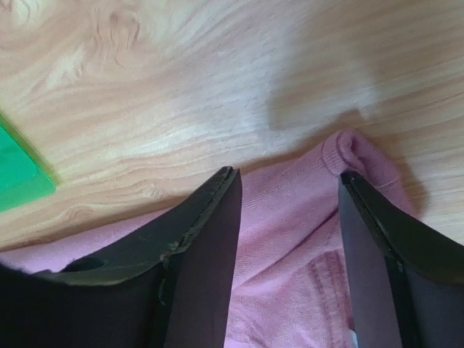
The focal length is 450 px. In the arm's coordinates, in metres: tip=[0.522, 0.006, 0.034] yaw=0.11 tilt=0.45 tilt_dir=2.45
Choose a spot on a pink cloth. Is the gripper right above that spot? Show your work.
Pink cloth: pixel (291, 307)
Going straight down, the gripper lands at: (297, 155)
Gap right in the image ≈ -0.001 m
Gap up in the image ≈ -0.076 m
Image right, in the arm's axes = (cos(yaw), sin(yaw)) = (cos(0.11), sin(0.11)) = (0.994, 0.110)
Image up, in the arm's axes = (-sin(yaw), cos(yaw)) = (-0.110, 0.994)
Move = gap right × image right + gap up × image up = -0.001 × (0.994, 0.110) + (-0.076) × (-0.110, 0.994) = (0.007, -0.076) m
New position = tip + move = (0.522, 0.006) + (0.007, -0.076) = (0.529, -0.070) m
Length of the move = √(0.007² + (-0.076)²) = 0.076 m
Lined up (within 0.02 m)? 0.076 ≥ 0.02, so no
